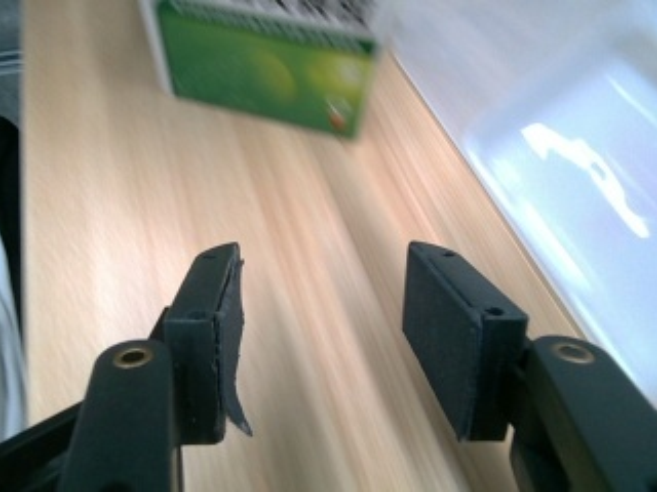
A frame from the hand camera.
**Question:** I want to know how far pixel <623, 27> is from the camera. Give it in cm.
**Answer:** About 24.2 cm

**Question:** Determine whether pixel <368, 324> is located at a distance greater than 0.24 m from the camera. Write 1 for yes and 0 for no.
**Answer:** 0

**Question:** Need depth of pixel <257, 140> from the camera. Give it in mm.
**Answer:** About 179 mm

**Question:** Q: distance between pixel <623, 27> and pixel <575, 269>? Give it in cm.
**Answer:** About 15.7 cm

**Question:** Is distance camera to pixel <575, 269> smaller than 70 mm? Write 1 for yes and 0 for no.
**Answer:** 0

